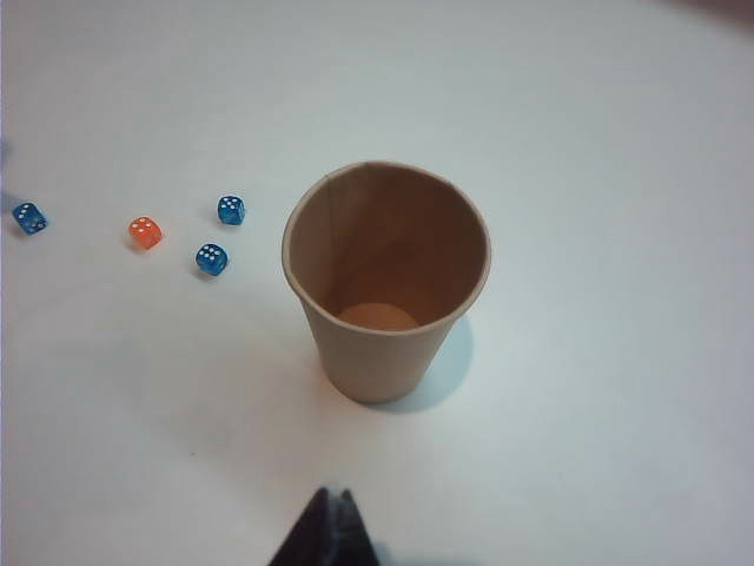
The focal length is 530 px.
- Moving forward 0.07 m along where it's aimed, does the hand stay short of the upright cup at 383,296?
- yes
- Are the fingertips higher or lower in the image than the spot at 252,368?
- lower
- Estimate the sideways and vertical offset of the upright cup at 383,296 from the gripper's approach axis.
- right by 0.005 m, then down by 0.070 m
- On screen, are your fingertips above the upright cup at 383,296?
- no
